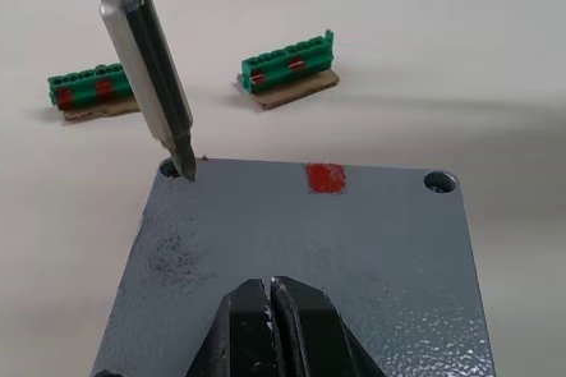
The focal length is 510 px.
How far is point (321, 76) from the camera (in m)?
0.249
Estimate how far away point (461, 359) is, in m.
0.095
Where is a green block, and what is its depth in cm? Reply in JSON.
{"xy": [279, 67], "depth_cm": 23.8}
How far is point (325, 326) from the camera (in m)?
0.085
